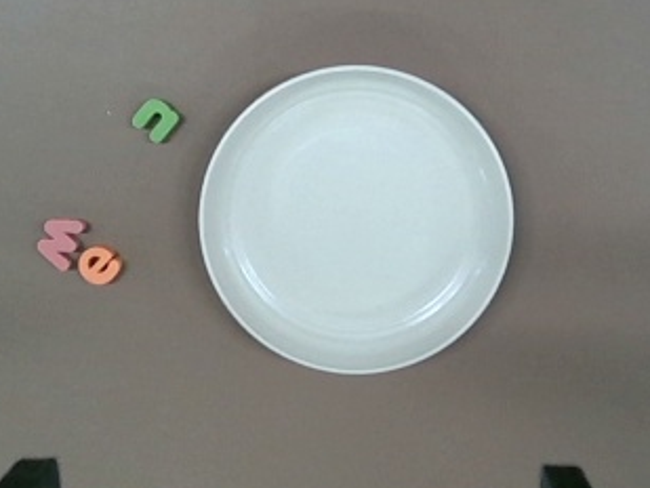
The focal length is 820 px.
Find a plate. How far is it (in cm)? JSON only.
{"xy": [358, 209], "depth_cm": 53.1}
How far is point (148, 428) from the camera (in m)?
0.561
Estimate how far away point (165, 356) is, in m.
0.553
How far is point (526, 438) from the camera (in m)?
0.562
